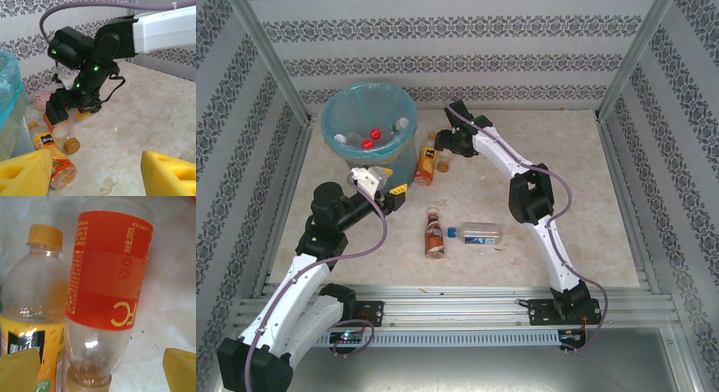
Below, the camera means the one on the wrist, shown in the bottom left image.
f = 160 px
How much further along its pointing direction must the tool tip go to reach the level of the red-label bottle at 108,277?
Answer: 2.9 cm forward.
